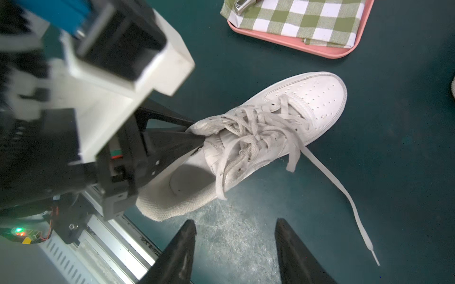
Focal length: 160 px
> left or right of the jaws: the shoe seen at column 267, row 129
Should be right.
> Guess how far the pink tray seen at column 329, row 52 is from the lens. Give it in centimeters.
It's about 24.8cm away.
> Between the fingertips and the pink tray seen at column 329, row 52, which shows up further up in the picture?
The pink tray seen at column 329, row 52 is further up in the picture.
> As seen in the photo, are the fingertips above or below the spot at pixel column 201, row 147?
In the photo, the fingertips are below the spot at pixel column 201, row 147.
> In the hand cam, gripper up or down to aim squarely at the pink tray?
Up.
